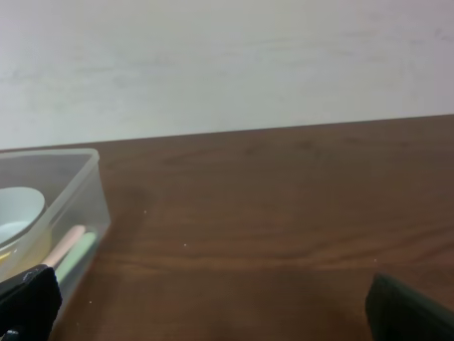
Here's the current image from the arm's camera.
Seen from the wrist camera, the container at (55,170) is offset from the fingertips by 0.19 meters left.
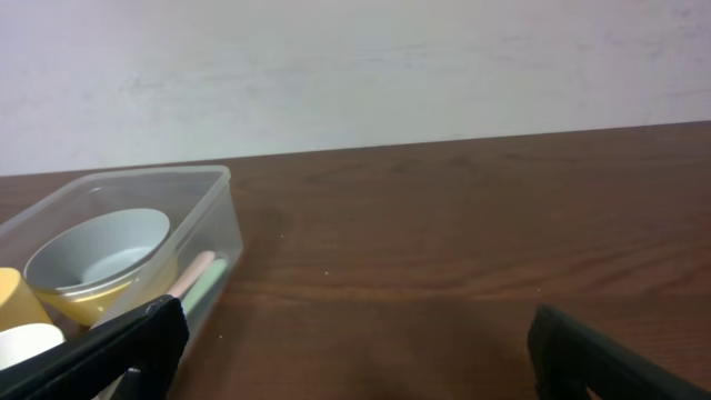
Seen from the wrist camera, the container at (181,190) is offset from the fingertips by 0.19 meters left.
